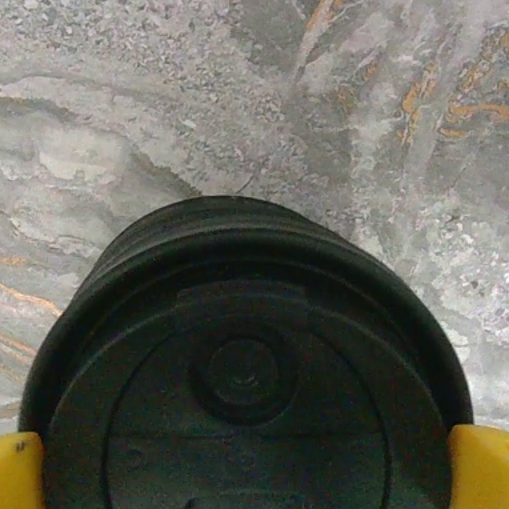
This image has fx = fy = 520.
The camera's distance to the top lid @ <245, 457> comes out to 0.083 meters.
